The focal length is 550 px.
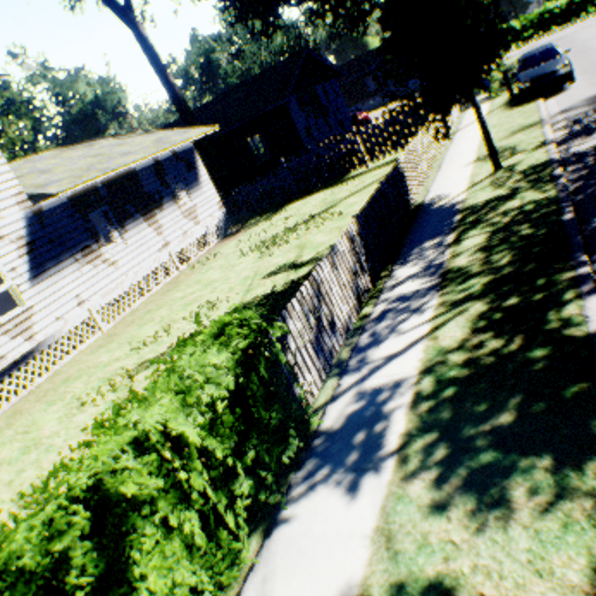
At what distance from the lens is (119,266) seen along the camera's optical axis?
1910cm

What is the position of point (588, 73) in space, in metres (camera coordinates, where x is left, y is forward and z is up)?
(-11.39, 22.30, 8.87)

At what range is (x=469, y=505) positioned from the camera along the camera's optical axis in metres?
4.66

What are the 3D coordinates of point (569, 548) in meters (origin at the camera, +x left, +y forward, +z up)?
(-1.88, 3.94, -1.75)

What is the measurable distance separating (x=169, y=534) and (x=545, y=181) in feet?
34.3

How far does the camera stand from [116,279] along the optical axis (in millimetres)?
18790

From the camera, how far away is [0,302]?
18.7 m

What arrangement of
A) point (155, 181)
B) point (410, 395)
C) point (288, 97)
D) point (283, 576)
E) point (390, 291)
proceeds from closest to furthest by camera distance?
point (283, 576)
point (410, 395)
point (390, 291)
point (155, 181)
point (288, 97)

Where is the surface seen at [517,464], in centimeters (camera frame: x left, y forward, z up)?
(-188, 486, -144)

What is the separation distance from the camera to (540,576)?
12.6 feet

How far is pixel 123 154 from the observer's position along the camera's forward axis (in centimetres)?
2093

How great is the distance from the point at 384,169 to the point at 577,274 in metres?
16.1

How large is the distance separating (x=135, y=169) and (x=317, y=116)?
50.9ft

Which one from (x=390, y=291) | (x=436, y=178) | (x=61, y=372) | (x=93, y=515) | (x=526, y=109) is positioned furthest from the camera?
(x=526, y=109)

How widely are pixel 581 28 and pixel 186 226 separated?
3534 cm

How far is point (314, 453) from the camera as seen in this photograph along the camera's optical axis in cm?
631

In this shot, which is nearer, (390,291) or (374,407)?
(374,407)

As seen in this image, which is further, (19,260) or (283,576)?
(19,260)

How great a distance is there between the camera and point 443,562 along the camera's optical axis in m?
4.26

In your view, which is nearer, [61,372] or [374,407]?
[374,407]

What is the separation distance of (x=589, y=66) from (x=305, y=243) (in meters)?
16.0

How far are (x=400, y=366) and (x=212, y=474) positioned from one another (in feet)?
9.95

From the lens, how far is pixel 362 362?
309 inches
